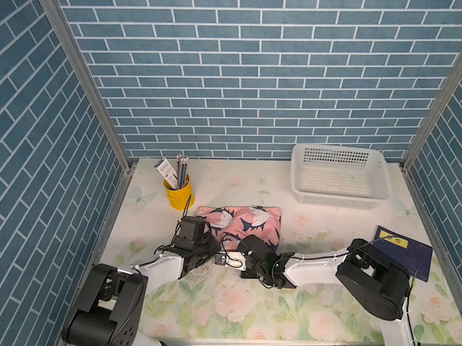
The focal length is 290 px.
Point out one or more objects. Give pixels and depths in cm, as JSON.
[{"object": "white plastic mesh basket", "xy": [334, 176], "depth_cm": 119.0}, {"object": "pens in cup", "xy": [181, 161], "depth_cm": 99.6}, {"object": "white paper card in cup", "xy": [162, 166], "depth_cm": 98.5}]
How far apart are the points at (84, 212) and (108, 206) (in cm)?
17.3
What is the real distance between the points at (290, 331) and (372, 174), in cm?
66.3
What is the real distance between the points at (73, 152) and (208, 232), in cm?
49.5
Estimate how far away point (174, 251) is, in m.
0.70
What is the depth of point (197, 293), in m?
0.89
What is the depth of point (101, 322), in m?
0.45
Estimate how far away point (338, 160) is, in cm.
118.0
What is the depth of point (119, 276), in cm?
50.3
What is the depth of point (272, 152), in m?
1.22
